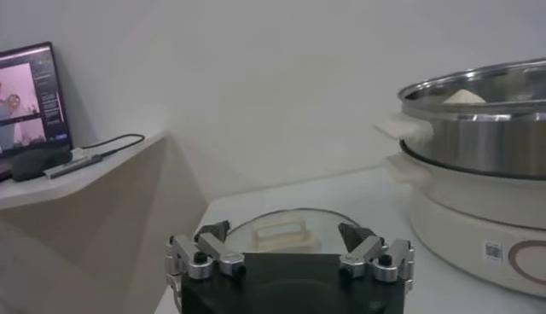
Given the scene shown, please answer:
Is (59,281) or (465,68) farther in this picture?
(59,281)

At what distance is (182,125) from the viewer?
2.325ft

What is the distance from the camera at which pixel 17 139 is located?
2.248 feet

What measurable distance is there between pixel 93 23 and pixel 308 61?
20.40 inches

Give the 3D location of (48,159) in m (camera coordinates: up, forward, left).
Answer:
(-0.003, 0.484, 0.394)

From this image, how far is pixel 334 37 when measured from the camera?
62.8 cm

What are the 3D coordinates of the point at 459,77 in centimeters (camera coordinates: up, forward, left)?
(13.1, 45.1, -30.0)

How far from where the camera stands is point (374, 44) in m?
0.625

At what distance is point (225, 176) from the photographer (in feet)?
2.411

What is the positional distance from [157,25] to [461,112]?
647mm

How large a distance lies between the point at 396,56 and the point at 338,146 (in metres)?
0.240

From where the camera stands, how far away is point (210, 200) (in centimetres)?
75.7

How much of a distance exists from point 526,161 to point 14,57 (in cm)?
99.9

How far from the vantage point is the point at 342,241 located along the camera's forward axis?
1.517ft

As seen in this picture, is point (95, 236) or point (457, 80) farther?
point (95, 236)

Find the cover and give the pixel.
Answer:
[257, 223]

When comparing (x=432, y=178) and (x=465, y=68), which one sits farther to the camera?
(x=465, y=68)

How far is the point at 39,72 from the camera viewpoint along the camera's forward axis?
0.678 metres
